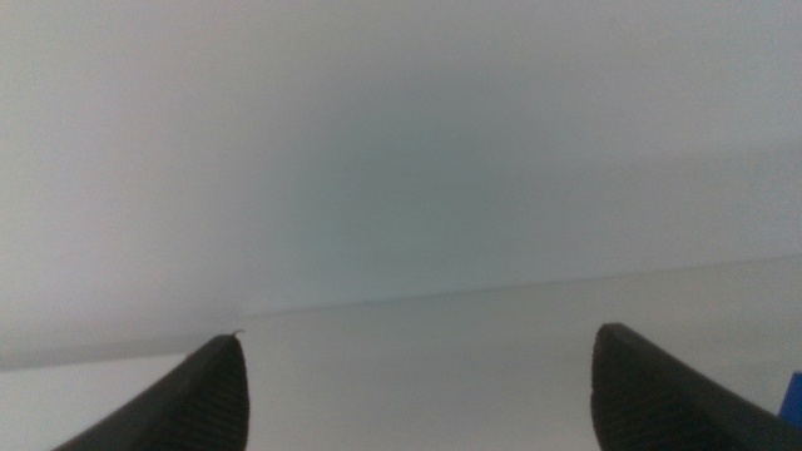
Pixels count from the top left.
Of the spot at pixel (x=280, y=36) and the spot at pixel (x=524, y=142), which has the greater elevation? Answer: The spot at pixel (x=280, y=36).
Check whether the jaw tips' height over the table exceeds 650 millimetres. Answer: No.
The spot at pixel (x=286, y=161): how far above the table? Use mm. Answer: 218 millimetres.
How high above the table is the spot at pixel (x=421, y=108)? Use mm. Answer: 263 millimetres.
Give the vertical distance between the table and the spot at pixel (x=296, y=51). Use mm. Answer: 339 millimetres.
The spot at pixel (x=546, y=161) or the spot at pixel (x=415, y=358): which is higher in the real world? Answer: The spot at pixel (x=546, y=161).
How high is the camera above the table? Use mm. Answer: 482 millimetres.
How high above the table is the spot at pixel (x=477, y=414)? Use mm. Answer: 0 millimetres.
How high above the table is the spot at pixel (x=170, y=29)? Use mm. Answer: 376 millimetres.
